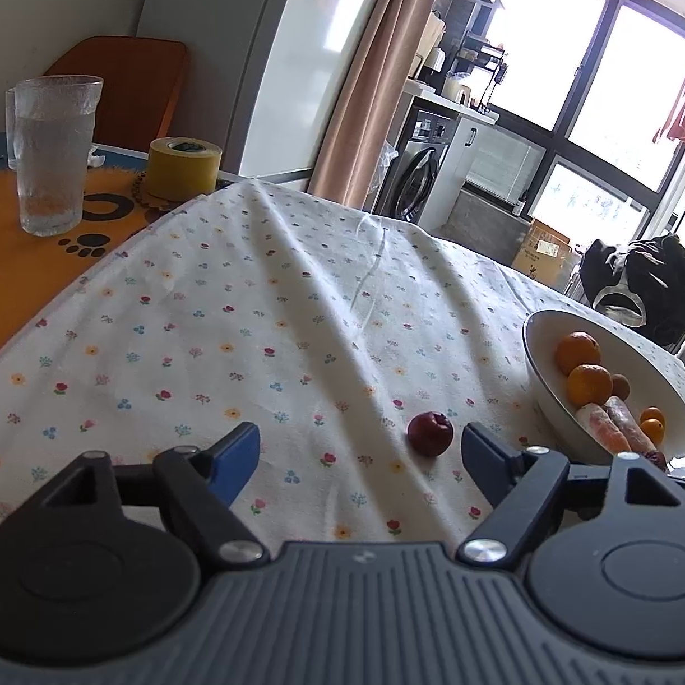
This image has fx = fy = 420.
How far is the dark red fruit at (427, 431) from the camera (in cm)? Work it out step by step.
Physical span ≈ 2.5 cm
Opposite edges: (414, 417), (445, 451)
Span in pixels = √((445 - 414)² + (451 - 417)²) = 46 px
Distance = focal length × physical span / span in pixels = 420 × 2.5 / 46 = 22.8 cm
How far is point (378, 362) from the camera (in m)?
0.269
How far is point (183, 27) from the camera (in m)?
0.751
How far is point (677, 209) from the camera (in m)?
1.842
